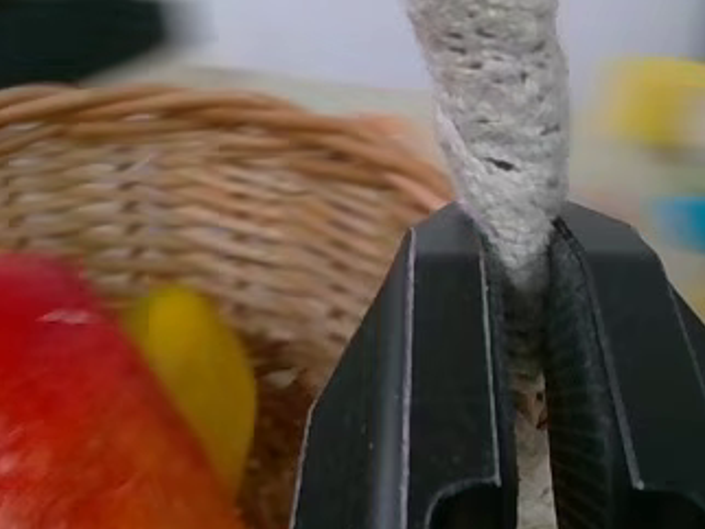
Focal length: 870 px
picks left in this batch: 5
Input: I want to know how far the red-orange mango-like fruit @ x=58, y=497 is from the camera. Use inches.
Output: 5.4
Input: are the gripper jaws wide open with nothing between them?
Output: No, they're closed on a whitish, rough-textured item.
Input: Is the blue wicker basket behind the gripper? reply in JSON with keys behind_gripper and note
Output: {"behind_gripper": true, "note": "the basket is tan/brown, not blue"}
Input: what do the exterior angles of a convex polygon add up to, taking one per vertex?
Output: They add up to 360 degrees.
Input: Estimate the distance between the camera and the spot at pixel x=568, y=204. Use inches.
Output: 3.3
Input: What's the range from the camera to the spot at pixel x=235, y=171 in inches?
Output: 9.7
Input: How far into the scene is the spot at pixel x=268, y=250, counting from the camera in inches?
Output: 9.7
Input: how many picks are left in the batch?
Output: There are 5 picks left in the batch.
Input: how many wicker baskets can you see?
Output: There is one wicker basket in view.
